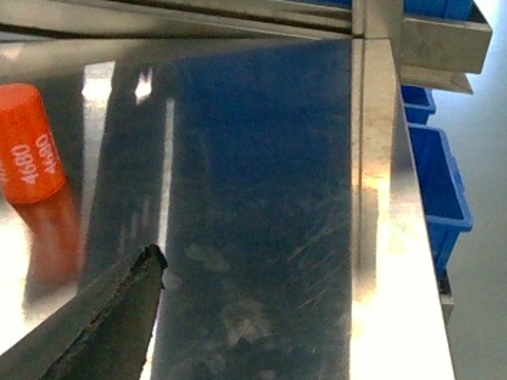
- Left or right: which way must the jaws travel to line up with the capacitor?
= left
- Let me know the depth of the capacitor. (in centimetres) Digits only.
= 42.1
